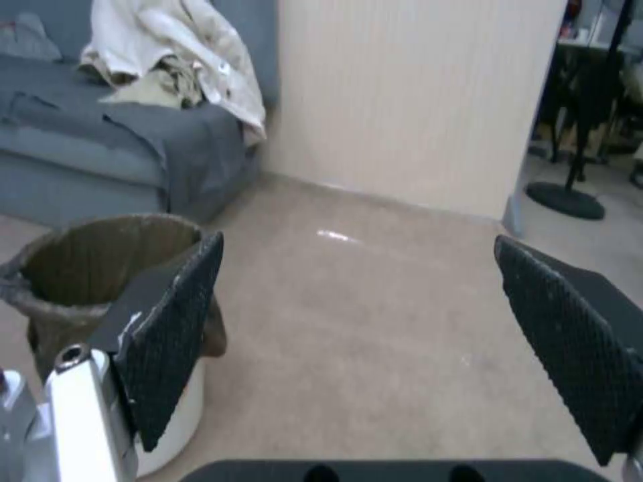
Prompt: Does point x=526, y=43 lie beyond 22 inches of the camera?
Response: Yes.

Prompt: How far is point x=256, y=91 to point x=157, y=246? Answer in inches. Roughly is fine.
Response: 31 inches.

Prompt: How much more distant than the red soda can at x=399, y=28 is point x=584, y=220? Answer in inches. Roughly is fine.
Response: I can't answer that: there isn't a red soda can in the photo.

Prompt: Based on this photo, what's the distance between point x=257, y=292 and the trash can at x=80, y=268? Answer in inches. Roughly is fine.
Response: 17 inches.

